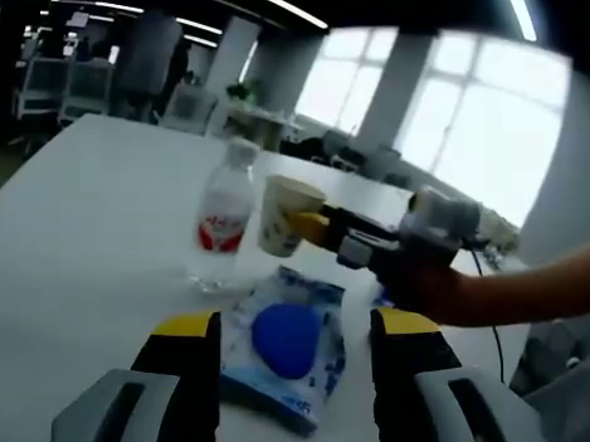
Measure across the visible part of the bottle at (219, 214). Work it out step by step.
Real size ≈ 5.1 cm
Endpoints: (198, 209), (247, 222)
Size in pixels = sqrt((247 - 198)^2 + (222 - 209)^2) = 51 px
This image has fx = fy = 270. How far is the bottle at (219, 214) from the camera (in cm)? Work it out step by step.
Depth = focal length * real size / size in pixels = 270 * 5.1 / 51 = 27.0 cm
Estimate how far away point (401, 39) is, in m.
2.872
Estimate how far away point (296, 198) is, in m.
0.280
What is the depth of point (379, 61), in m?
3.198
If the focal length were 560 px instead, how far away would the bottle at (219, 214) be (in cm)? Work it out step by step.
Depth = focal length * real size / size in pixels = 560 * 5.1 / 51 = 56.0 cm
